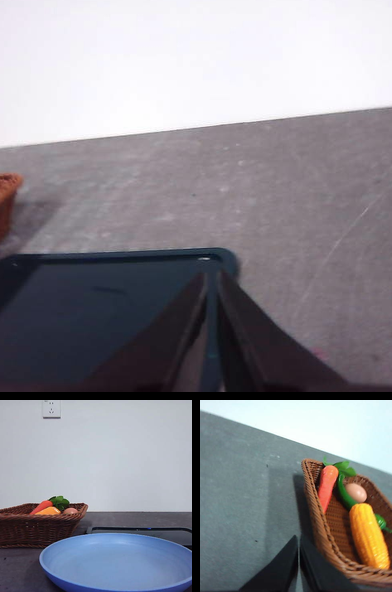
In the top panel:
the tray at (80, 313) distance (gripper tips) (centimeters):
24.1
